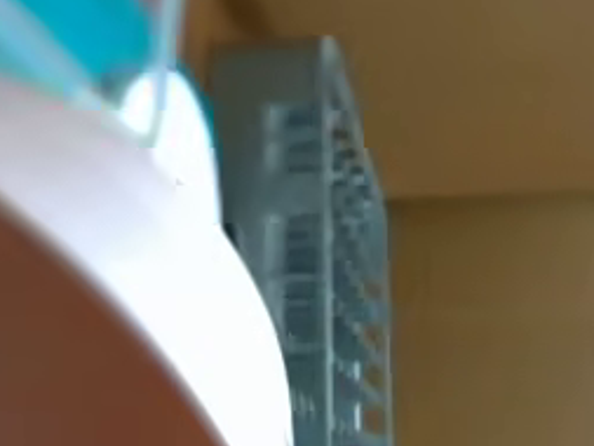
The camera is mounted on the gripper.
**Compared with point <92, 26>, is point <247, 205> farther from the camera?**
Yes.

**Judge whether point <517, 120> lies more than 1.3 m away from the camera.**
No.

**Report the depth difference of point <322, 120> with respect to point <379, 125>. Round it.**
Around -0.34 m.

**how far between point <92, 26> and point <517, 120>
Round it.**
Around 0.64 m.

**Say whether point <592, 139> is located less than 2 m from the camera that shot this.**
Yes.

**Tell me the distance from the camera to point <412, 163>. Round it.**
Around 1.07 m.

